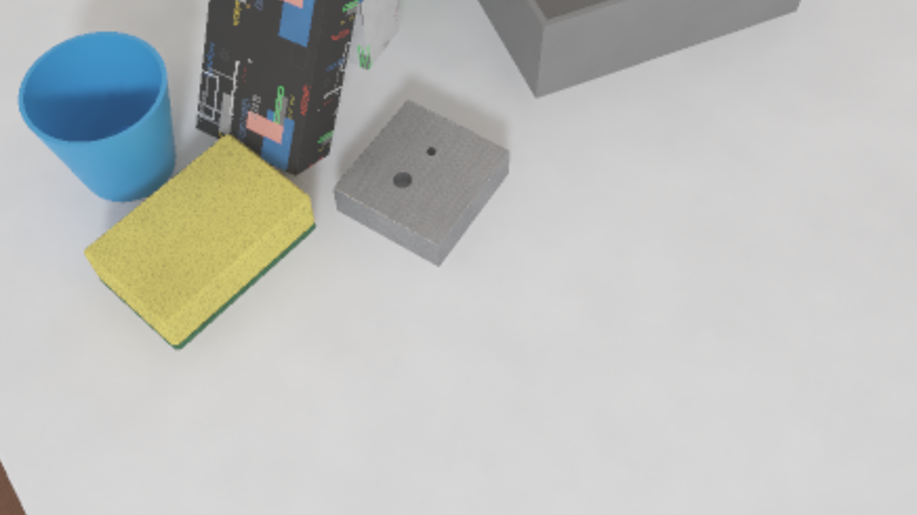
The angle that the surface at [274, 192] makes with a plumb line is 90 degrees.
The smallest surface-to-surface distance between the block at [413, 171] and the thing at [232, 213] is 1.6 centimeters.
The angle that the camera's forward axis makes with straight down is 30 degrees.
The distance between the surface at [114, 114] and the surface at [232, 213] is 12.6 centimeters.
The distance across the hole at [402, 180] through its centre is 1.2 centimeters.
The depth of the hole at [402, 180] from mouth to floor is 1.0 centimeters.
